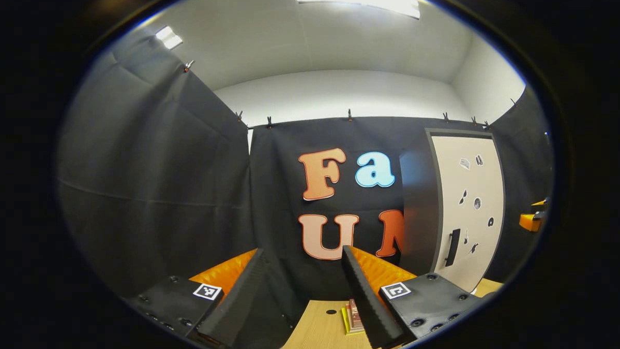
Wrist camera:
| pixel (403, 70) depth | 1708 mm. |
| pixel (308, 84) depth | 1893 mm. |
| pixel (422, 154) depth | 498 mm. |
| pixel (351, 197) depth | 925 mm. |
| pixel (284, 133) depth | 1166 mm. |
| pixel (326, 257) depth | 854 mm. |
